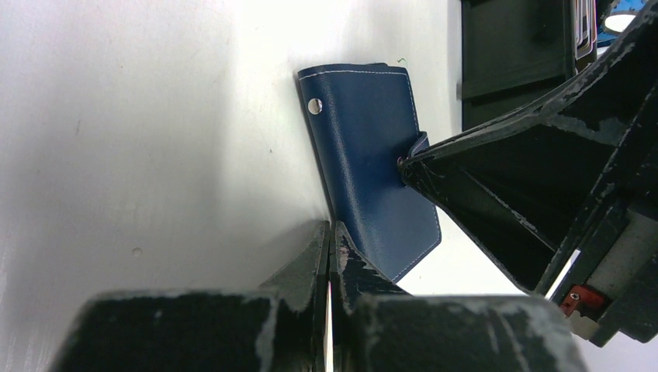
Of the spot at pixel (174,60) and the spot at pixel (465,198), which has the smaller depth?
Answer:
The spot at pixel (174,60).
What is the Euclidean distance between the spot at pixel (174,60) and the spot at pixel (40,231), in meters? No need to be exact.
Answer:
Around 0.06 m.
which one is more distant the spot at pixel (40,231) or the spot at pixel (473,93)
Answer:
The spot at pixel (473,93).
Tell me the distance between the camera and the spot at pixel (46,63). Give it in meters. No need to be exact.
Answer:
Around 0.09 m.
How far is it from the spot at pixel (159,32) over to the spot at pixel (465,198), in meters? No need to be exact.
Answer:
Around 0.13 m.
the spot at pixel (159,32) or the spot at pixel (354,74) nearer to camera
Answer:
The spot at pixel (159,32).
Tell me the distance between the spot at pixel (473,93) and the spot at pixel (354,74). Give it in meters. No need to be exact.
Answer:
Around 0.14 m.
